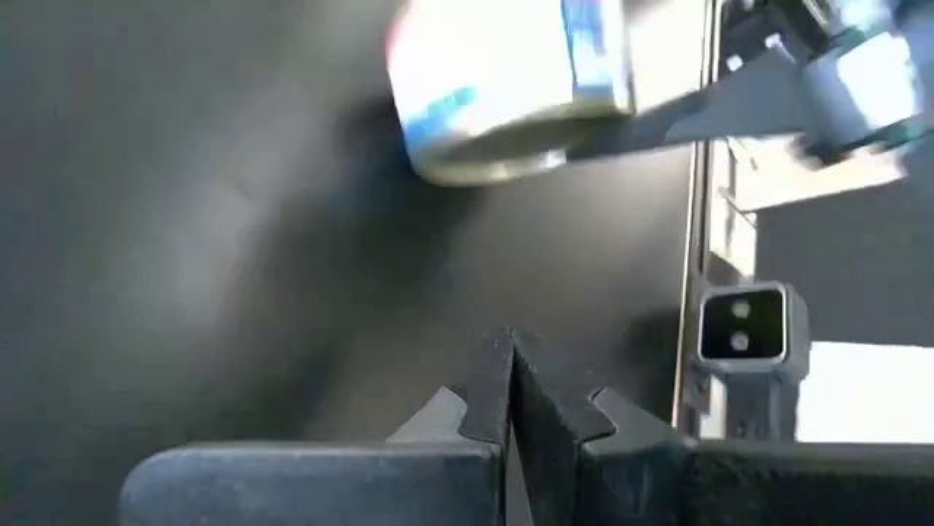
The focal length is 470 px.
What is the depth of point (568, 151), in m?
0.162
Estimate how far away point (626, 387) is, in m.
0.229
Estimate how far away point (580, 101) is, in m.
0.131
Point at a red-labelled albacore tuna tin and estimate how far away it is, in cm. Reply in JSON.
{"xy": [511, 67], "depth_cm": 12.6}
